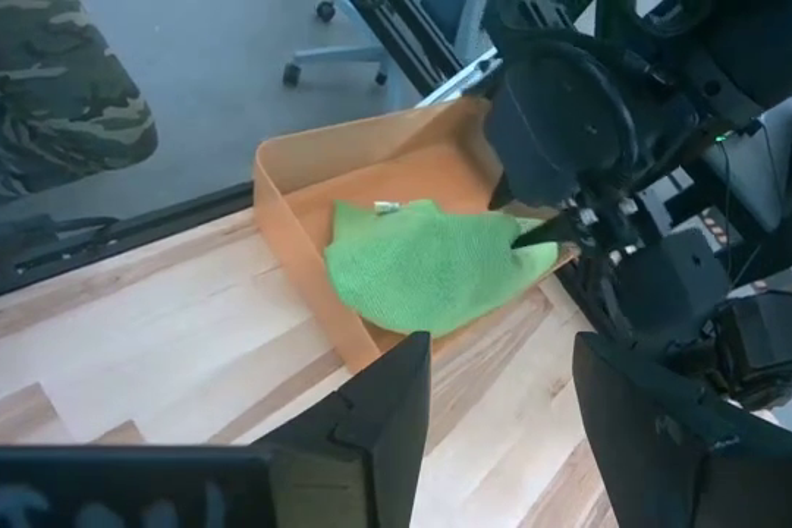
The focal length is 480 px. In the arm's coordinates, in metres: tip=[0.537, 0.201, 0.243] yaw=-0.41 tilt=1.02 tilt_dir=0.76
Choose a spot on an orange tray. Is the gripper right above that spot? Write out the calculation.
Orange tray: pixel (304, 167)
Spot straight below the gripper: (256, 472)
Offset right in the image ≈ -0.018 m (measured parallel to the ground, though from here the point appears right of the landing spot)
Offset up in the image ≈ 0.219 m
Image right, in the arm's axes = (cos(yaw), sin(yaw)) = (cos(-0.41), sin(-0.41)) = (0.917, -0.399)
Image up, in the arm's axes = (-sin(yaw), cos(yaw)) = (0.399, 0.917)
Move = offset right × image right + offset up × image up = -0.018 × (0.917, -0.399) + 0.219 × (0.399, 0.917) = (0.071, 0.208) m
Goal = tip + move = (0.537, 0.201) + (0.071, 0.208) = (0.608, 0.409) m
Length of the move = √(0.071² + 0.208²) = 0.220 m
Lined up (within 0.02 m)? 0.220 ≥ 0.02, so no
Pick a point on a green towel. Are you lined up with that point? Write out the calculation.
Green towel: pixel (420, 264)
Spot straight below the gripper: (256, 472)
Offset right in the image ≈ 0.052 m
Offset up in the image ≈ 0.114 m
Image right, in the arm's axes = (cos(yaw), sin(yaw)) = (cos(-0.41), sin(-0.41)) = (0.917, -0.399)
Image up, in the arm's axes = (-sin(yaw), cos(yaw)) = (0.399, 0.917)
Move = offset right × image right + offset up × image up = 0.052 × (0.917, -0.399) + 0.114 × (0.399, 0.917) = (0.093, 0.084) m
Goal = tip + move = (0.537, 0.201) + (0.093, 0.084) = (0.630, 0.285) m
Length of the move = √(0.093² + 0.084²) = 0.125 m
Lined up (within 0.02 m)? 0.125 ≥ 0.02, so no
